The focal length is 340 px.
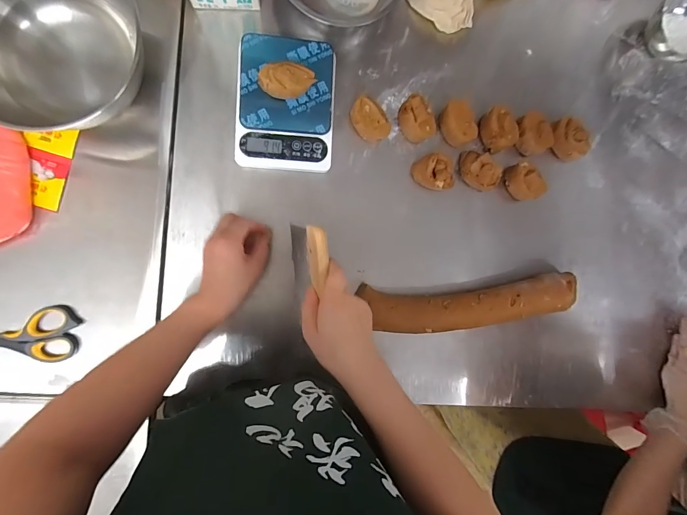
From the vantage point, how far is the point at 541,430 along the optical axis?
81.0 centimetres

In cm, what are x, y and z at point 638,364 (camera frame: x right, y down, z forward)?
(52.2, 18.9, 61.0)

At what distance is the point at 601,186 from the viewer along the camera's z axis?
0.56 metres

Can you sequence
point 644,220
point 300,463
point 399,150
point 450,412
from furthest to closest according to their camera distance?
point 450,412 > point 644,220 > point 399,150 > point 300,463

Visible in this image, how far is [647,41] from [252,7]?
0.61 metres

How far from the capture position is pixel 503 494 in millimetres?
796

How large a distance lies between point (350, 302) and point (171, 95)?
37.8 cm

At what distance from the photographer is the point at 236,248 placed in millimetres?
420

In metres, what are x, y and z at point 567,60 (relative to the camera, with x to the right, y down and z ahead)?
(0.359, -0.317, 0.552)

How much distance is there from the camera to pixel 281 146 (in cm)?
48.6

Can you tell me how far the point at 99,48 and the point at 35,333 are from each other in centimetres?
38.7

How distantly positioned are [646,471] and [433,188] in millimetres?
542

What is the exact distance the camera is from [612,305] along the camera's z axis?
58.7 centimetres

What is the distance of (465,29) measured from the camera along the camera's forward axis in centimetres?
52.9

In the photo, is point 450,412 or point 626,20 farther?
point 450,412

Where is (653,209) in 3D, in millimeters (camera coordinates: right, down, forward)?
(525, -82, 582)

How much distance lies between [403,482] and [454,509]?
0.05 m

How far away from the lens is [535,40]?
549 millimetres

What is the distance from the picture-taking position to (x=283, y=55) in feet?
1.52

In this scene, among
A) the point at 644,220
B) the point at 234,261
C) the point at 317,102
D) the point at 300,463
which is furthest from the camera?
the point at 644,220

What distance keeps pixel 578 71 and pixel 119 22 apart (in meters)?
0.66

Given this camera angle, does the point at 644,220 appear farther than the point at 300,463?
Yes

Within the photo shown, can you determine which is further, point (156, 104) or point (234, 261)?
point (156, 104)
